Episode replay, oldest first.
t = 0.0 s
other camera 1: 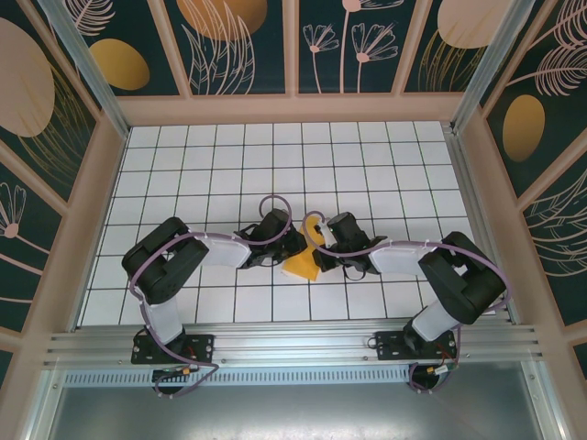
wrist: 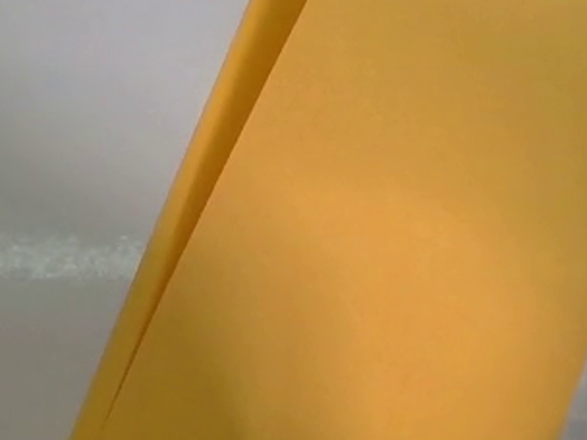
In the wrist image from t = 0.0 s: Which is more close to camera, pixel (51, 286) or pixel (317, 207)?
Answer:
pixel (51, 286)
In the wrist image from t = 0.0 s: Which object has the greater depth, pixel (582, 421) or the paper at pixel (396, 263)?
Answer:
pixel (582, 421)
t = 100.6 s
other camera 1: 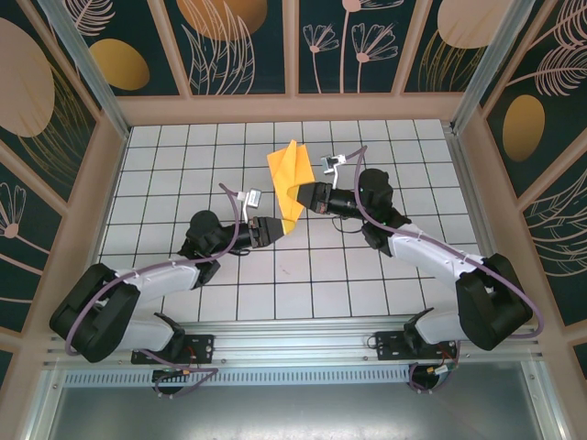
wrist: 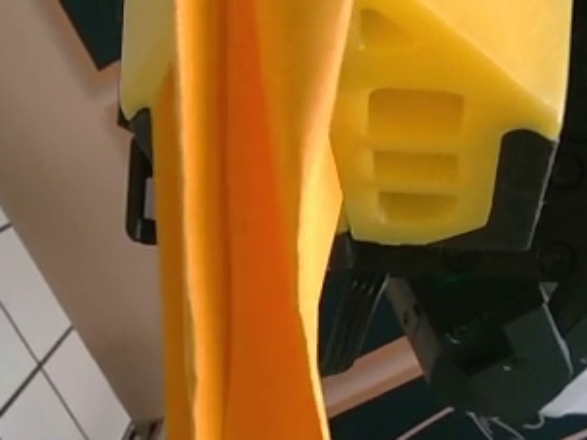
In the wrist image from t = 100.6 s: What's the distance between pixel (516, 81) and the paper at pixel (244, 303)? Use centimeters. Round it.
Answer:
4
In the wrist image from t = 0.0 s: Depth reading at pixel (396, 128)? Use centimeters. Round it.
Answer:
11
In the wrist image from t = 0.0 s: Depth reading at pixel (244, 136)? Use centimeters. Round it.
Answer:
9
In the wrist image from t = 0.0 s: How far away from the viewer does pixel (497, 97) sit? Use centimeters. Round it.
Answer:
13
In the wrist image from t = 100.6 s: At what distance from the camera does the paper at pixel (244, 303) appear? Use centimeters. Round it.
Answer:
6
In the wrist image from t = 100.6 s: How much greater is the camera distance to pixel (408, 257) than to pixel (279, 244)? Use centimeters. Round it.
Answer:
8
